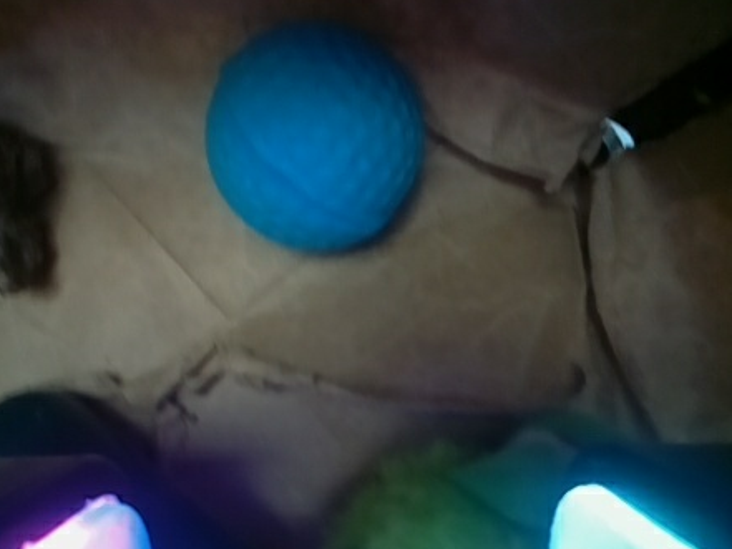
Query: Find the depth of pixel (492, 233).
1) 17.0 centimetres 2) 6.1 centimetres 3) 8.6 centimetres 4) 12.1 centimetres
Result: 4
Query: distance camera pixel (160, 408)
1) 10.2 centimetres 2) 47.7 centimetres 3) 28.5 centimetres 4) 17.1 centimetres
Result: 1
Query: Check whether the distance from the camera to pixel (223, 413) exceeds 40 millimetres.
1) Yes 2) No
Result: 1
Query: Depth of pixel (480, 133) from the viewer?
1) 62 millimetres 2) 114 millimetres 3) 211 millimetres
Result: 2
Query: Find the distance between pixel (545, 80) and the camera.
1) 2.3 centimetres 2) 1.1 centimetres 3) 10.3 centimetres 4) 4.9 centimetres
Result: 3
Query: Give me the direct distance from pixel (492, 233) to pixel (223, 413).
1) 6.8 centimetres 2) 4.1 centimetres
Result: 1
